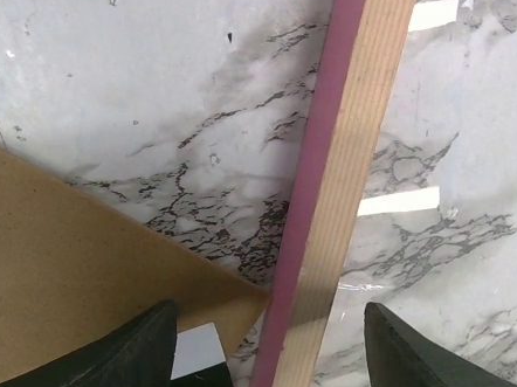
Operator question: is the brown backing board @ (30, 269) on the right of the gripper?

No.

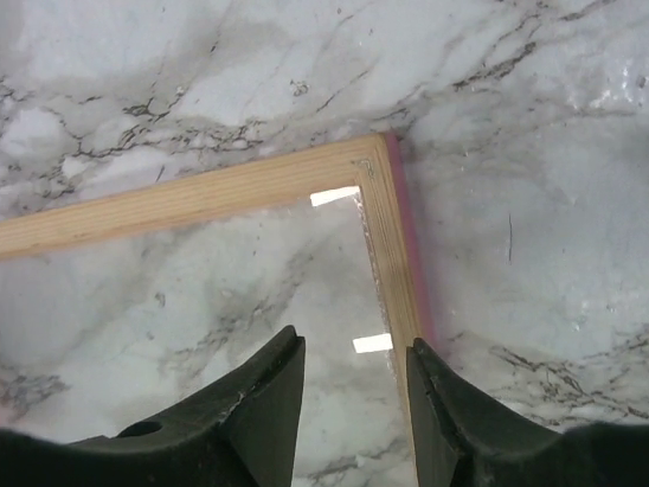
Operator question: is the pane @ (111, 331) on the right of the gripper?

No.

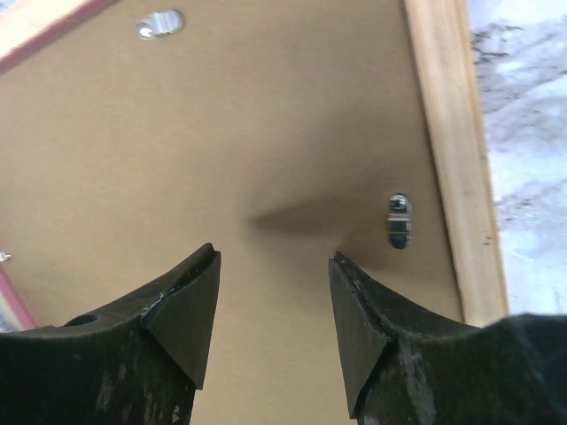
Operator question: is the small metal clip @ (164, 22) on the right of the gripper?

No.

